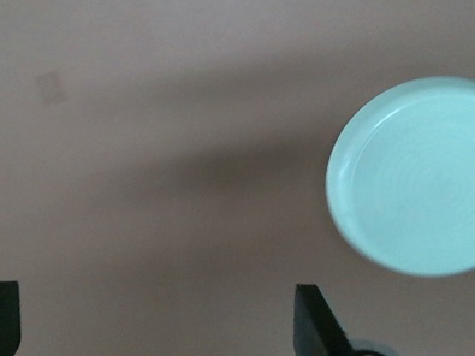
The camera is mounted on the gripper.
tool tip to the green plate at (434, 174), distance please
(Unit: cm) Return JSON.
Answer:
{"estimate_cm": 34.3}
